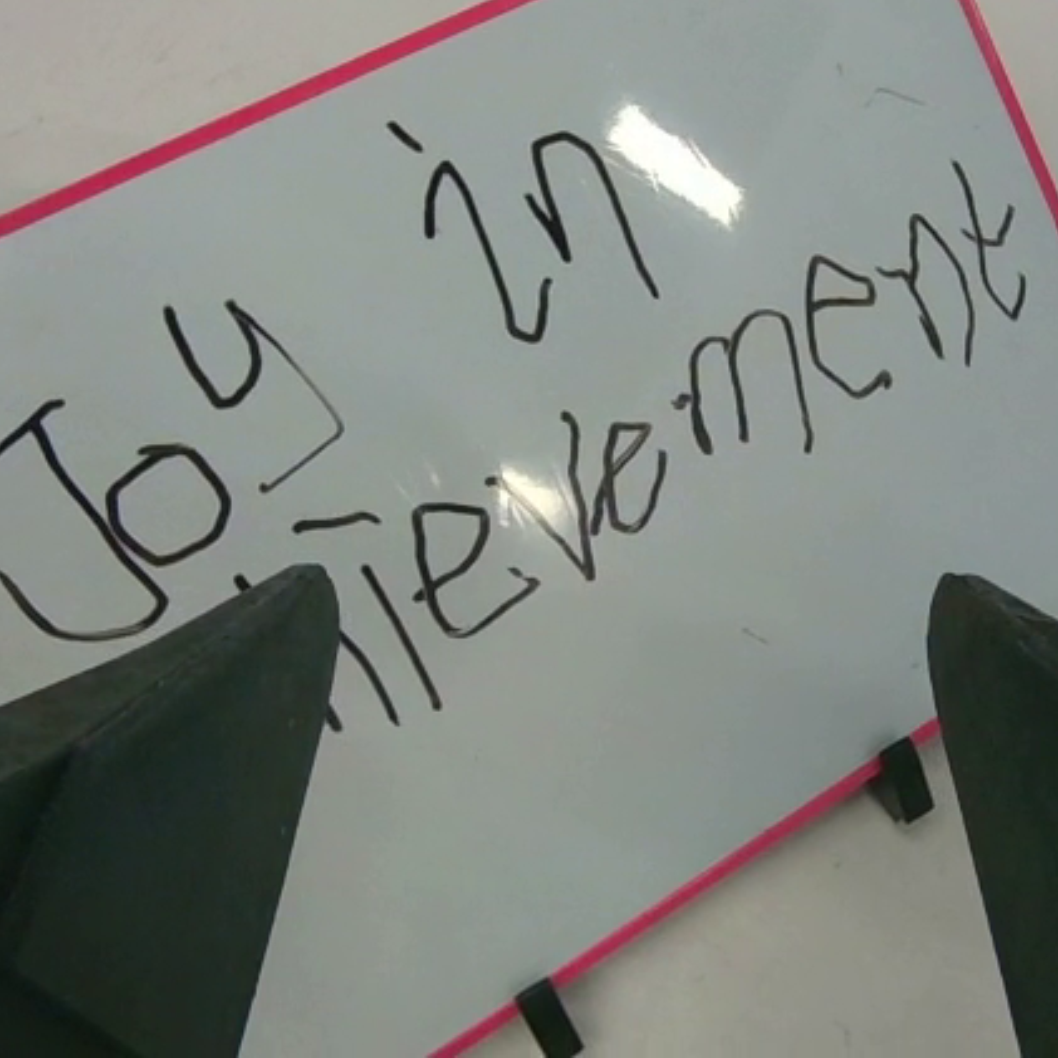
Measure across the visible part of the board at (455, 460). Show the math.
Physical span ≈ 29.9 cm
Endpoints: (289, 88), (658, 914)
Span in pixels = √((658 - 289)² + (914 - 88)²) = 905 px
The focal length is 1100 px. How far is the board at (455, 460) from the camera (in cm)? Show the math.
Distance from the camera = focal length × physical span / span in pixels = 1100 × 29.9 / 905 = 36.3 cm
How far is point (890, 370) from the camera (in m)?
0.394
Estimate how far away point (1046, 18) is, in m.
0.594
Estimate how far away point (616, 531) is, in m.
0.369
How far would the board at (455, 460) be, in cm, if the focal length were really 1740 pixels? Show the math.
Distance from the camera = focal length × physical span / span in pixels = 1740 × 29.9 / 905 = 57.5 cm
